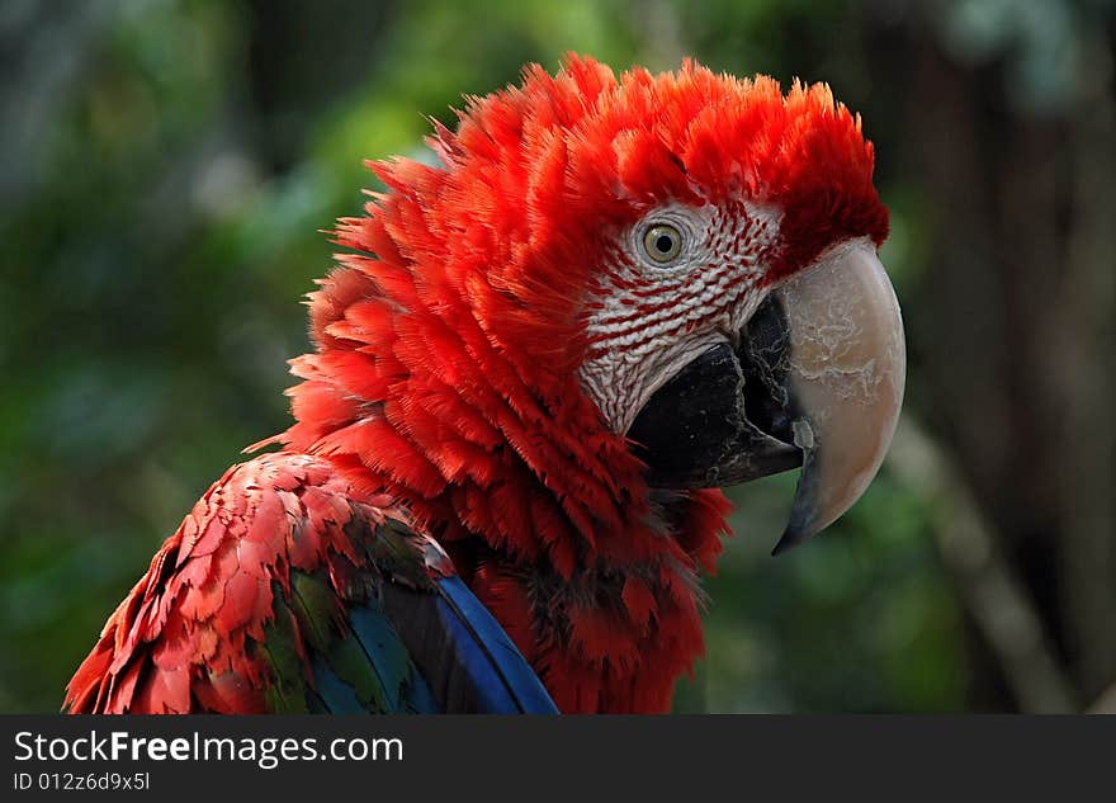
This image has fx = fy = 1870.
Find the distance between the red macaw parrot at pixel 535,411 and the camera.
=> 47.5 centimeters
